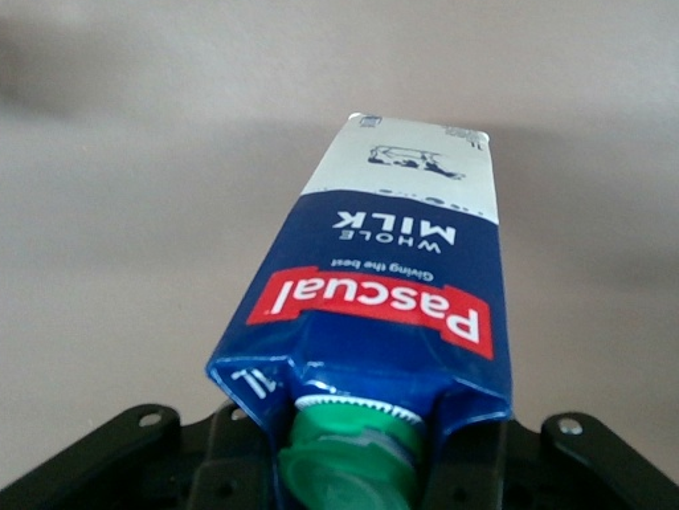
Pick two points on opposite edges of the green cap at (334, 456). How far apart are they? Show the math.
Physical span ~ 2.7 cm
Edge pixels: (278, 456), (421, 456)
Apparent span = 421 - 278 = 143 px
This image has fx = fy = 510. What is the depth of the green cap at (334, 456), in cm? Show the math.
Depth = focal length * physical span / apparent span = 510 * 2.7 / 143 = 9.6 cm
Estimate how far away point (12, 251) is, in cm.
45.3
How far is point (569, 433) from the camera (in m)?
0.099
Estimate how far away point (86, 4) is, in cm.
41.1
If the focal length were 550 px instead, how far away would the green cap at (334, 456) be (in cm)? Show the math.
Depth = focal length * physical span / apparent span = 550 * 2.7 / 143 = 10.4 cm
